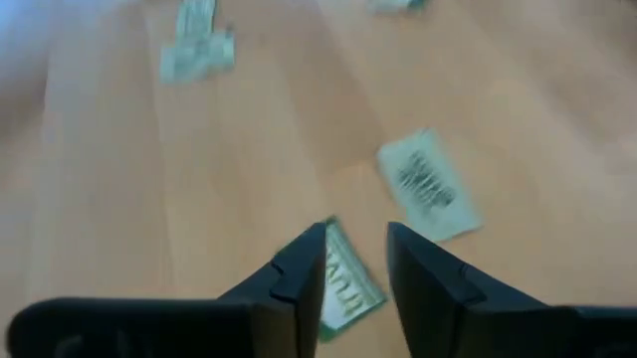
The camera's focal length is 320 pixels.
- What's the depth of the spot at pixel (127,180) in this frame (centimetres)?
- approx. 21.1 centimetres
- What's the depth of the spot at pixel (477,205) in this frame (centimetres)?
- approx. 16.2 centimetres
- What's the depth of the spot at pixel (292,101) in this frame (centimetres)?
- approx. 21.3 centimetres
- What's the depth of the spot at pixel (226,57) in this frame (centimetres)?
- approx. 24.3 centimetres
